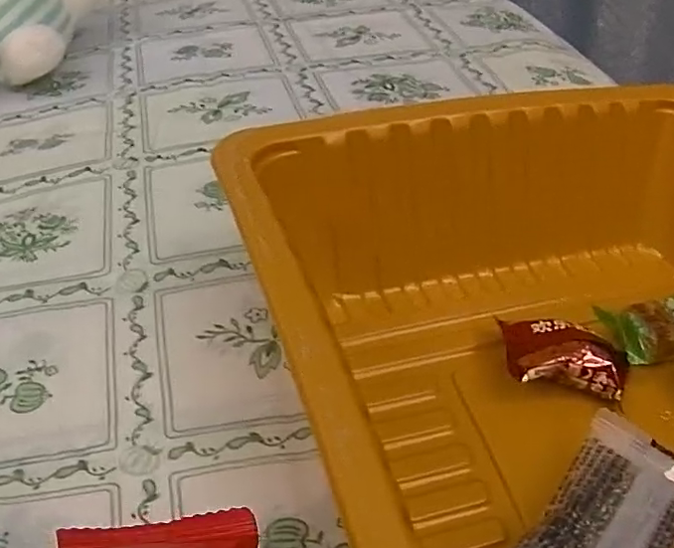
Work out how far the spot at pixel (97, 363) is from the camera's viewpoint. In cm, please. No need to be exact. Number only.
26
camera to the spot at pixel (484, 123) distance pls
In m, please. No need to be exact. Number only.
0.27
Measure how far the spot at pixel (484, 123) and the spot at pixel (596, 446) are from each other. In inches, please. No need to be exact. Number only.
5
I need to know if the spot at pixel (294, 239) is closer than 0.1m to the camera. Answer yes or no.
No
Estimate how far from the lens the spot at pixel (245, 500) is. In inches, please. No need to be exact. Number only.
9
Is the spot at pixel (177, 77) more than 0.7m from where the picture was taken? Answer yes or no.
No
